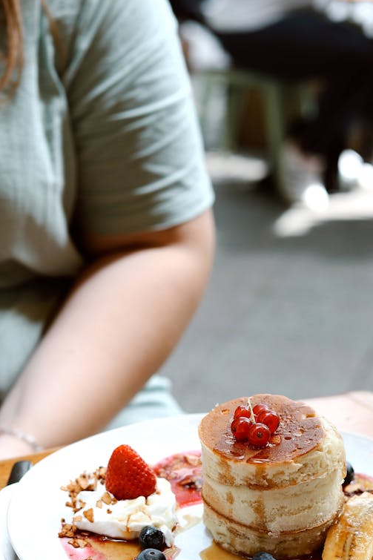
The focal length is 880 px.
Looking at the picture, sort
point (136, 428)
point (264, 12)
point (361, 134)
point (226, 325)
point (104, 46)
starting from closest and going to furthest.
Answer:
1. point (136, 428)
2. point (104, 46)
3. point (226, 325)
4. point (264, 12)
5. point (361, 134)

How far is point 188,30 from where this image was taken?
25.3ft

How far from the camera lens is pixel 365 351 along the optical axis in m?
2.99

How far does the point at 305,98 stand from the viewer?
539cm

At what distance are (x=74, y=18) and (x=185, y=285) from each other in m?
0.36

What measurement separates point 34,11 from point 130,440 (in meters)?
0.55

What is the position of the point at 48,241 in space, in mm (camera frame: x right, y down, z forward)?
(-174, -48, 1122)

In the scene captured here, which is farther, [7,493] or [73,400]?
[73,400]

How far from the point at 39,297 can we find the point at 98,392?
0.20 m

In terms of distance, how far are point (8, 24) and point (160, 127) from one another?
8.5 inches

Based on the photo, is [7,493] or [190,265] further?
[190,265]

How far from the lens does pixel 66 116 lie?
1.13 meters

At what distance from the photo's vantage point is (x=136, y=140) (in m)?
1.12

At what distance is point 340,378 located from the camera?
2782 millimetres

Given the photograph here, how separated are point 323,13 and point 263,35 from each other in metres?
0.42

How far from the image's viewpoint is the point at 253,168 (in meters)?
5.40

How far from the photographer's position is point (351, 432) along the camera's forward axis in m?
0.89

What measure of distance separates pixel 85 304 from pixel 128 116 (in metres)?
0.24

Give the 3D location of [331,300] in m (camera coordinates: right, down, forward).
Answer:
(0.57, 0.08, 3.44)

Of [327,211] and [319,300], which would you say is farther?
[327,211]

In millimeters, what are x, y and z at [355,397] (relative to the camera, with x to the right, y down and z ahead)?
(205, 142, 1055)

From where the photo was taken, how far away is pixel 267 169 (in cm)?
528

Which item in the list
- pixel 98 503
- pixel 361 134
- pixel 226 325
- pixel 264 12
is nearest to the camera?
pixel 98 503
